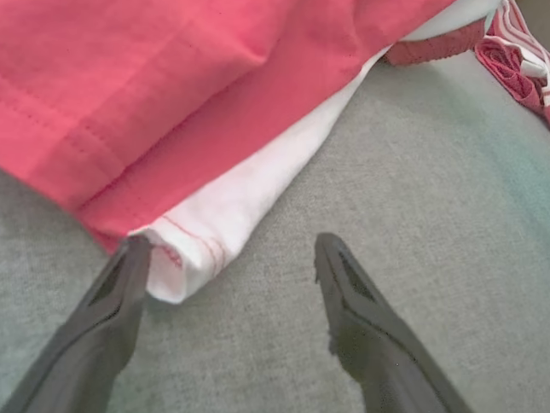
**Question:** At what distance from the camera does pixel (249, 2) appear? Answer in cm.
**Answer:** 13.9 centimetres

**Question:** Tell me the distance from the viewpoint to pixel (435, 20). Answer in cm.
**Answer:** 23.3 centimetres

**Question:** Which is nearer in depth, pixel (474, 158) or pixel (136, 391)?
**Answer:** pixel (136, 391)

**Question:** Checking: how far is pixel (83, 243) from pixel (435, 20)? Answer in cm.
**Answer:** 21.7 centimetres

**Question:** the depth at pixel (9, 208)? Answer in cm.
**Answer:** 9.6 centimetres

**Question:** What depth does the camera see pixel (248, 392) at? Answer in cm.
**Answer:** 10.5 centimetres

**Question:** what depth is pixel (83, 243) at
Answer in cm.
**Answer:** 10.3 centimetres

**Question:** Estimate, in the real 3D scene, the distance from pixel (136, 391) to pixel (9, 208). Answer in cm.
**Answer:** 5.4 centimetres

